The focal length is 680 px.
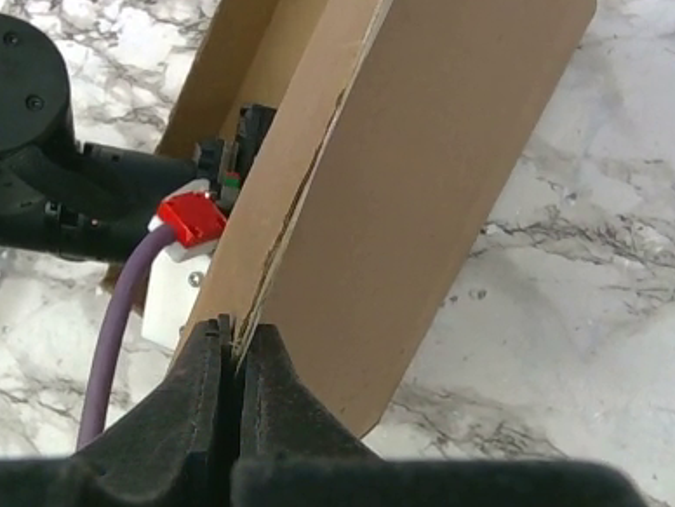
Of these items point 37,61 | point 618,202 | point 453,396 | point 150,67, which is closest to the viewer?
point 37,61

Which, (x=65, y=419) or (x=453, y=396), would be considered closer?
(x=453, y=396)

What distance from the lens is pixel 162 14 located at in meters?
0.476

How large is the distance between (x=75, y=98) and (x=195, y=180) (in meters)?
0.254

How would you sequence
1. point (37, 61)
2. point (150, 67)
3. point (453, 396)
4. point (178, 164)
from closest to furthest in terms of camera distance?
point (37, 61)
point (178, 164)
point (453, 396)
point (150, 67)

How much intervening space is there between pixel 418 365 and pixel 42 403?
0.956 ft

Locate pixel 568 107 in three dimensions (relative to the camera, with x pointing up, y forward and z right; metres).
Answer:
(0.080, 0.383, 0.125)

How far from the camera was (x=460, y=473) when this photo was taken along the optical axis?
0.113ft

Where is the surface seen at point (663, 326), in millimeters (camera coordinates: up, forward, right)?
(-37, 365, 166)

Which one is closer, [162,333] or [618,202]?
[162,333]

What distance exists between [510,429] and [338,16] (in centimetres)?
29.4

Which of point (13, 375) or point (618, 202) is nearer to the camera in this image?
point (618, 202)

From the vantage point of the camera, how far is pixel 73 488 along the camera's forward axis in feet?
0.102

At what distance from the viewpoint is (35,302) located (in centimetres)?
50.7

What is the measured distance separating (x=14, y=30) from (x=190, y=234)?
0.098 metres

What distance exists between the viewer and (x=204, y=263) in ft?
0.789

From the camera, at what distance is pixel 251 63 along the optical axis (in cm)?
44.3

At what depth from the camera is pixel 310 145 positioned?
0.492ft

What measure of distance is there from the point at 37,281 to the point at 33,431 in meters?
0.115

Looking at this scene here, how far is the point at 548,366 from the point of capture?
0.383 m

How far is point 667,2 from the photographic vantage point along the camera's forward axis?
37.0 cm

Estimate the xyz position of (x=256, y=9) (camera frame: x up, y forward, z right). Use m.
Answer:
(0.154, 0.426, -0.052)

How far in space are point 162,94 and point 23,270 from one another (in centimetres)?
17.9
